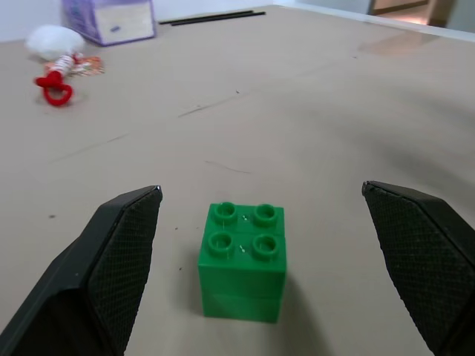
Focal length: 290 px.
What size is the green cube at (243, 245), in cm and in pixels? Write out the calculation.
True span ≈ 4.8 cm
Endpoints: (237, 318), (247, 206)
Span in pixels = sqrt((247 - 237)^2 + (318 - 206)^2) = 112 px
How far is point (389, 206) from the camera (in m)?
0.087
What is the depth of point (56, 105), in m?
0.282
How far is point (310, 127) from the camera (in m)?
0.249
